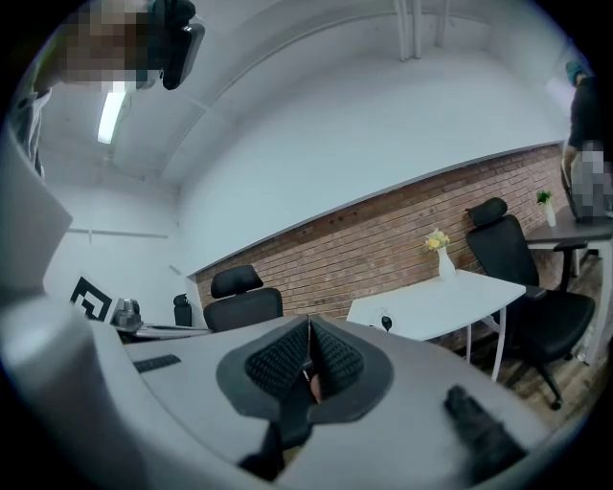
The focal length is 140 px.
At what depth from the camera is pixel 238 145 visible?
148.4 cm

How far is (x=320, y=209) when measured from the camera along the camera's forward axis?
103.8 cm

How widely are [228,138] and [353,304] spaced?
2.484m

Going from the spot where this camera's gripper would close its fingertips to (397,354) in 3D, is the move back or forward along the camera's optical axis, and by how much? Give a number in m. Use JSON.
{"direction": "back", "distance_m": 0.056}

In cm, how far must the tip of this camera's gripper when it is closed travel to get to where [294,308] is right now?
126.2

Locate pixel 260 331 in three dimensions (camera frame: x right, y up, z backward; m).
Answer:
(-0.029, -0.052, -0.076)

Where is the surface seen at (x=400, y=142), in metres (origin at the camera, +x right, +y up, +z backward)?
(0.666, 0.742, -0.807)

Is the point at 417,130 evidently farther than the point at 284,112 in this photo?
No

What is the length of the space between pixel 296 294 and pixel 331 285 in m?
0.340

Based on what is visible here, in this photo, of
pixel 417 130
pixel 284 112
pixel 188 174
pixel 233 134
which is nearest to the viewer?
pixel 417 130

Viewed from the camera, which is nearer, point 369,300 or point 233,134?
point 369,300

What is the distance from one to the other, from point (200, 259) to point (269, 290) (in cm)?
144.1

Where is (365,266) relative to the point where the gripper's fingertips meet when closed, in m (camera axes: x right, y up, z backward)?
(0.427, -0.108, -0.912)

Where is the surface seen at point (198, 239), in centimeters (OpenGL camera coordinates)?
(-153.4, 7.1, -174.0)

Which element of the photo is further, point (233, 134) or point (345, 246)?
point (233, 134)

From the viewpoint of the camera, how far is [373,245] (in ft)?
3.288

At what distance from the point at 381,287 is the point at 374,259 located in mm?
211

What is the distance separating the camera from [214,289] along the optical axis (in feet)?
2.734

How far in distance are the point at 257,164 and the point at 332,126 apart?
0.814 meters

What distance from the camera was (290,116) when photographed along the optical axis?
1194mm

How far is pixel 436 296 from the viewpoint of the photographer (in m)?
0.578

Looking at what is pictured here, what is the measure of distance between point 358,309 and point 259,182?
53.83 inches

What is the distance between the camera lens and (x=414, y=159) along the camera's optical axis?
30.46 inches

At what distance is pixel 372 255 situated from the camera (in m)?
1.003

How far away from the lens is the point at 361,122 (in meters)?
0.922

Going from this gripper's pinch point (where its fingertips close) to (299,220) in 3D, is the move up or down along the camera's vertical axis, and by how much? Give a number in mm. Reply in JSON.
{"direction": "up", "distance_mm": 240}

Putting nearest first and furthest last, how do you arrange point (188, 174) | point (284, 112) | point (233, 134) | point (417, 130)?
1. point (417, 130)
2. point (284, 112)
3. point (233, 134)
4. point (188, 174)
